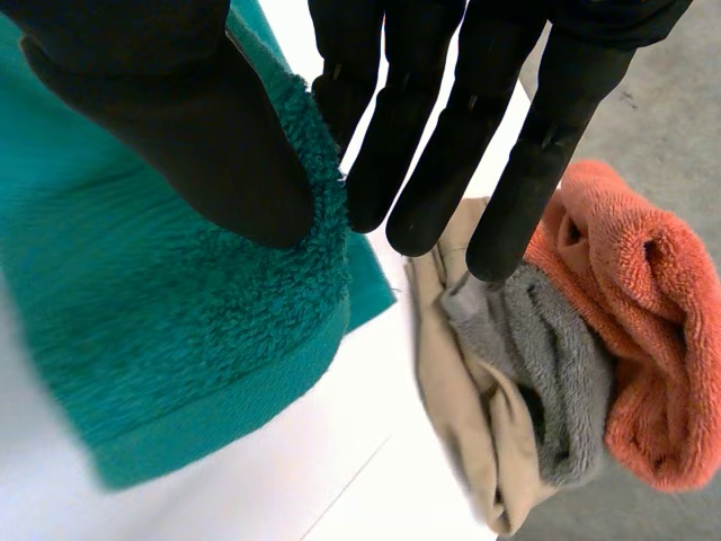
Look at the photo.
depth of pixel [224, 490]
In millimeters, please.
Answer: roughly 221 mm
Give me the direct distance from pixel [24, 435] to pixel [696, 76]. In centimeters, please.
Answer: roughly 69.0 cm
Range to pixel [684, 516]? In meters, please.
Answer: roughly 0.751 m
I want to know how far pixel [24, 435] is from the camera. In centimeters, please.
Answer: roughly 17.8 cm
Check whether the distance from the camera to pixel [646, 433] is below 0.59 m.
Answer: yes
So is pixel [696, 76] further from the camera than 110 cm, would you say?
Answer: no
